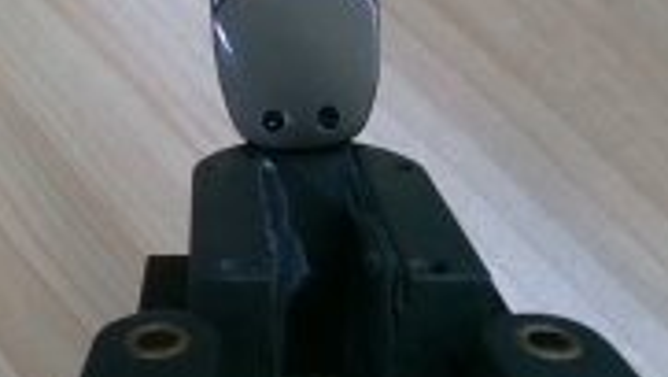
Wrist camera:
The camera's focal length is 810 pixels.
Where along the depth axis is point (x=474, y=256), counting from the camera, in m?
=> 0.081 m.
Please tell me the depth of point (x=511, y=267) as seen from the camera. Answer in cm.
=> 19.9 cm.
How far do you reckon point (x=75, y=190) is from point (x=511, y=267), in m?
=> 0.108 m.
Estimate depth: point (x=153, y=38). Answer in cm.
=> 20.9 cm.
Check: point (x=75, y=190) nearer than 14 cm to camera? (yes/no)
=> No.
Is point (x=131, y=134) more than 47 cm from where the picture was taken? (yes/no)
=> No.
